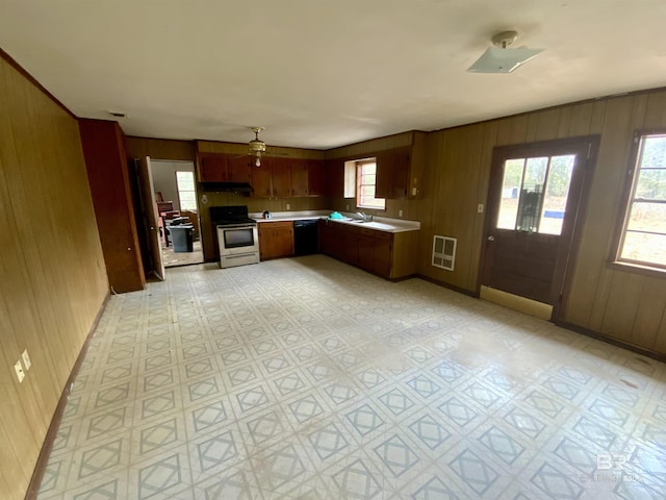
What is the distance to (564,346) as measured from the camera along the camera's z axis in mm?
2787

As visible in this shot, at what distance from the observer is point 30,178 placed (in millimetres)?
2057

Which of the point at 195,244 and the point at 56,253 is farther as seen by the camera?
the point at 195,244

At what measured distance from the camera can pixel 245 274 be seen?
5039mm

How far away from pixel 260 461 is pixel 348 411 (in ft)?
2.09

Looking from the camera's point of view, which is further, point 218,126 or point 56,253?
point 218,126

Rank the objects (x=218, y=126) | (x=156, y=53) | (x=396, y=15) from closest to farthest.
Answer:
(x=396, y=15) → (x=156, y=53) → (x=218, y=126)

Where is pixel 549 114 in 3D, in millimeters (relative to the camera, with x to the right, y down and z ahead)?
(2408, -1507, 3082)

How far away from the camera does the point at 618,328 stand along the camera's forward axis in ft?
9.18

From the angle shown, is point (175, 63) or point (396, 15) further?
point (175, 63)

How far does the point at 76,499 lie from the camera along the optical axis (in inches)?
55.4

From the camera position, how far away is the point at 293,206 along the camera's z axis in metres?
6.70

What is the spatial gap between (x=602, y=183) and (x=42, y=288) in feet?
16.2

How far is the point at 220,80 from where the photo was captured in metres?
2.32

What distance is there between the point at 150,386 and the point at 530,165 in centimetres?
449

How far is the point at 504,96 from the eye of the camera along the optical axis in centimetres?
271

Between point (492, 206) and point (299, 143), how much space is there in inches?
149

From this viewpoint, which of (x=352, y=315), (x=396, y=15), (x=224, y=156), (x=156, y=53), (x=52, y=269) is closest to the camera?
(x=396, y=15)

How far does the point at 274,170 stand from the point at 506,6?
5.14m

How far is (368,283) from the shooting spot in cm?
456

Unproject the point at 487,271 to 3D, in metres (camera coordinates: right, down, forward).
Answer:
(2.14, 0.30, 3.85)

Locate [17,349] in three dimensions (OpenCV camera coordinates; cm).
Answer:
(-176, 55, 154)

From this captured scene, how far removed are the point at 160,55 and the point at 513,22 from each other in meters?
2.17
